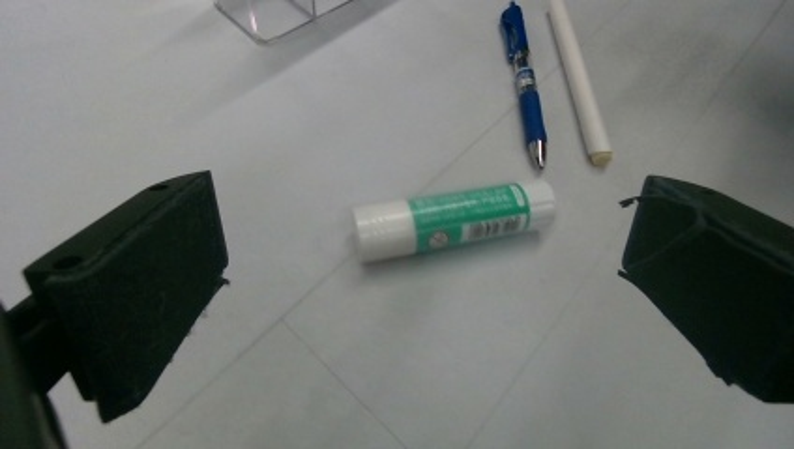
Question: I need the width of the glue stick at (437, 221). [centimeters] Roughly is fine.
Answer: roughly 2 cm

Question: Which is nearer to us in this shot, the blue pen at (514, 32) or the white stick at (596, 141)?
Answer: The white stick is nearer the lens.

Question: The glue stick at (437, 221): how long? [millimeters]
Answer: Around 94 mm long.

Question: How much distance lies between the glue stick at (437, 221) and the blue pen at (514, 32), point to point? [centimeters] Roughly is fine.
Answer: approx 17 cm

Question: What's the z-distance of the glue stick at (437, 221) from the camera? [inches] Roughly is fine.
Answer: 7 in.

